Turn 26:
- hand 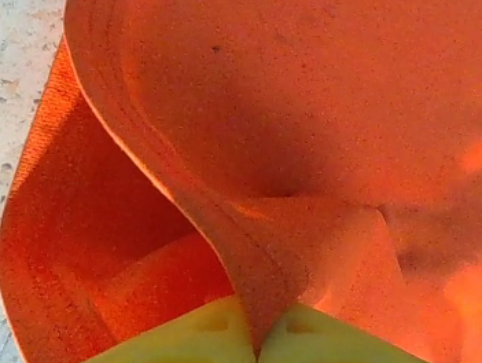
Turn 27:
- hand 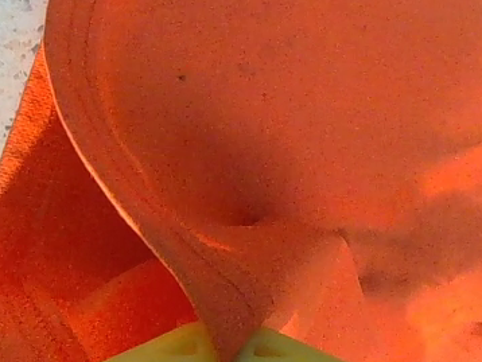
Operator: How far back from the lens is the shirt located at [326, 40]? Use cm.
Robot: 22.9 centimeters
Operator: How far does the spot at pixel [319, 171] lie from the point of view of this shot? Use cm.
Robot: 23.3 centimeters
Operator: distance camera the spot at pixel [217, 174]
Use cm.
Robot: 21.0 centimeters
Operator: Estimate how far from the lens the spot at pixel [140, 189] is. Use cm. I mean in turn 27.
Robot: 18.5 centimeters
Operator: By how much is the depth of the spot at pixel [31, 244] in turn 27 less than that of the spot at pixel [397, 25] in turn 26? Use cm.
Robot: 5.7 centimeters
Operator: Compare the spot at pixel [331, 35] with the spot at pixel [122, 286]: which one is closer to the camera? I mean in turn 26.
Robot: The spot at pixel [122, 286]
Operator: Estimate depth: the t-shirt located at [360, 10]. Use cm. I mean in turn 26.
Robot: 21.7 centimeters
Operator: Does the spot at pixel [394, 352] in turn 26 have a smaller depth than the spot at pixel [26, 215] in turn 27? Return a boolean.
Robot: True
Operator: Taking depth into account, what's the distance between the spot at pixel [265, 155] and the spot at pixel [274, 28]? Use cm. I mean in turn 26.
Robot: 4.9 centimeters
